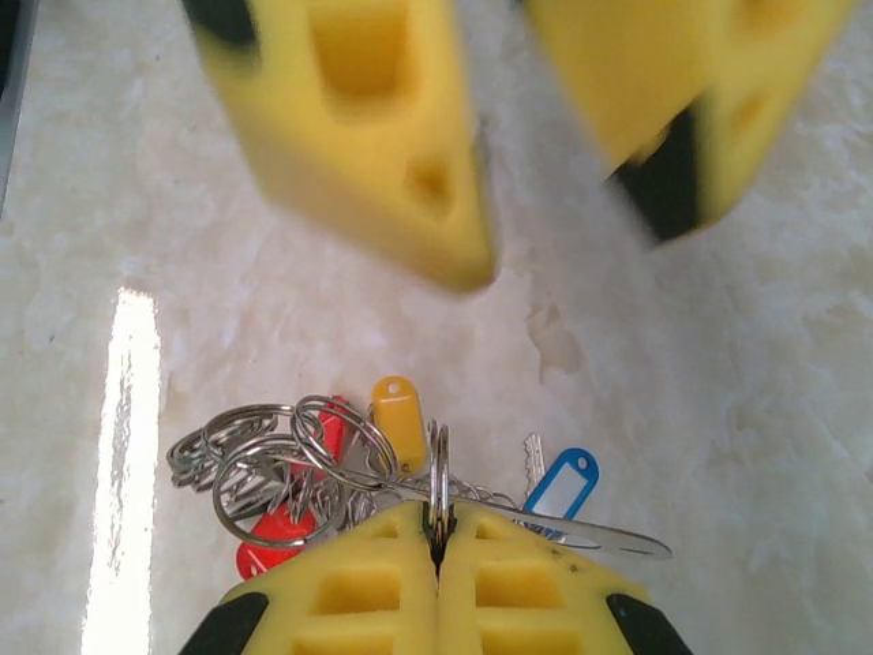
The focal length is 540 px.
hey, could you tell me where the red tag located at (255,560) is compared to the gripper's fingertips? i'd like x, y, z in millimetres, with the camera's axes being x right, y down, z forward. (-76, 60, 130)
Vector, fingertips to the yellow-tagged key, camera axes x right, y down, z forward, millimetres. (-20, -6, 159)
